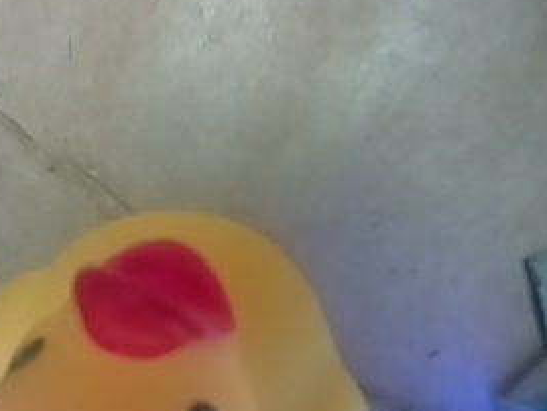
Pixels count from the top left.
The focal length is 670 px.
Under 38mm from the camera, the spot at pixel (350, 399)? Yes or no?
No.
Find the real distance, not the image one, between the spot at pixel (15, 80) and the spot at pixel (314, 31). Use millimeters. A rough figure will do.
30
The spot at pixel (253, 222) — depth in millimeters? A rough figure will do.
65
The spot at pixel (15, 80): less than 80mm from camera? Yes or no?
Yes.
What's the depth of the spot at pixel (505, 216) in this frame in millimeters? A rough figure will do.
65
How far into the scene is the spot at pixel (338, 334), counting from the camera in millimeters? A rough figure will do.
65
How far is the spot at pixel (253, 222) located from the spot at pixel (505, 216) in millimeters? A rough figure will do.
24
what depth is the spot at pixel (314, 31) at
Use millimeters. A rough figure will do.
65
